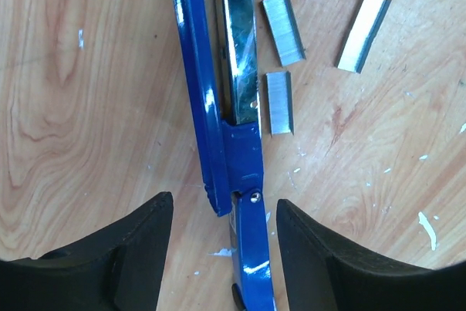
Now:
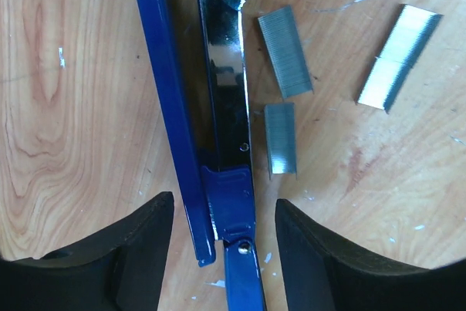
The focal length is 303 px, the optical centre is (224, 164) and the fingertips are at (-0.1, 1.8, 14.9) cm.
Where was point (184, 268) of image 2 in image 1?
[188, 240]
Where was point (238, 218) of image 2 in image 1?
[250, 169]
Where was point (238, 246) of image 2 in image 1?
[251, 195]
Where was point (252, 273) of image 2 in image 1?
[263, 219]
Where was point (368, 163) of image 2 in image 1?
[346, 118]
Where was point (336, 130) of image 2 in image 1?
[321, 91]
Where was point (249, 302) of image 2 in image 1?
[261, 249]
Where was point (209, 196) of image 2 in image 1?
[227, 147]
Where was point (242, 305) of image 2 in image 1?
[254, 256]
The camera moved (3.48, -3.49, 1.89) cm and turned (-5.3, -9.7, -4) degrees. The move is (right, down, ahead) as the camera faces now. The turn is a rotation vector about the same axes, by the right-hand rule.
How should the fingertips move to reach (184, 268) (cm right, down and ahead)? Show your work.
Same point in image 1: (188, 240)
Lens distortion: small
Without the rotation = (188, 240) rotated by (5.3, 9.7, 4) degrees = (236, 210)
Disparity in y = 210 - 268 = -58 px
Pixels from centre = 210 - 164 = 46 px
Depth = (focal length · move down - pixels from centre · move ahead) / disparity = (303 · (-3.49) - 46 · 1.89) / (-58) = (-1057.47 - 86.94) / (-58) = -1144.41 / (-58) = 19.7 cm
Right of the camera = (x - centre x) · depth / focal length = (184 - 224) · 19.7 / 303 = -2.6 cm
Down from the camera = (y - centre y) · depth / focal length = (268 - 164) · 19.7 / 303 = 6.8 cm
From the fingertips = (right, down, depth) - fingertips = (-2.6, 6.8, 19.7) - (-0.1, 1.8, 14.9) = (-2.5, 5.0, 4.8) cm
If I closed now, would that point be between the fingertips? no
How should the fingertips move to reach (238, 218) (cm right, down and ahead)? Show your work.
Same point in image 1: (250, 169)
Lens distortion: small
Without the rotation = (250, 169) rotated by (5.3, 9.7, 4) degrees = (304, 144)
Disparity in y = 144 - 218 = -74 px
Pixels from centre = 144 - 164 = -20 px
Depth = (focal length · move down - pixels from centre · move ahead) / disparity = (303 · (-3.49) - (-20) · 1.89) / (-74) = (-1057.47 - (-37.8)) / (-74) = -1019.67 / (-74) = 13.8 cm
Right of the camera = (x - centre x) · depth / focal length = (238 - 224) · 13.8 / 303 = 0.6 cm
Down from the camera = (y - centre y) · depth / focal length = (218 - 164) · 13.8 / 303 = 2.5 cm
From the fingertips = (right, down, depth) - fingertips = (0.6, 2.5, 13.8) - (-0.1, 1.8, 14.9) = (0.7, 0.7, -1.1) cm
If I closed now, would that point be between the fingertips? yes
